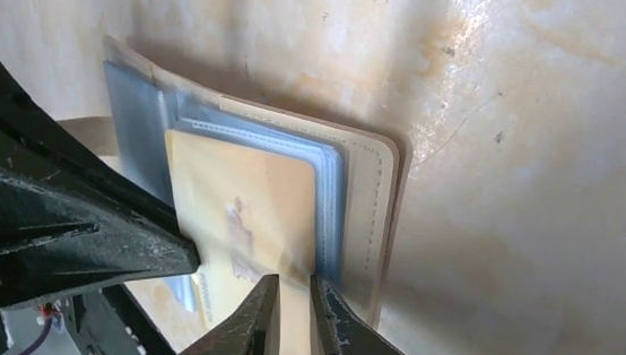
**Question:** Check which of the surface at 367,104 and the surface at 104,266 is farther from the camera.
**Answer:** the surface at 104,266

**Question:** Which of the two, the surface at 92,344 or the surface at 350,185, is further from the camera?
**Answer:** the surface at 92,344

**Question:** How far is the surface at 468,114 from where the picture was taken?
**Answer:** 10.6cm

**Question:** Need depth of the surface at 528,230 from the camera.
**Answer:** 10.1cm

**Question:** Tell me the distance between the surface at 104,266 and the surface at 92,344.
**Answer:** 25.2cm

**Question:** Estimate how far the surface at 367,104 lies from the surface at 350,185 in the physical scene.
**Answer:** 2.1cm

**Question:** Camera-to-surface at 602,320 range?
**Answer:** 9.4cm

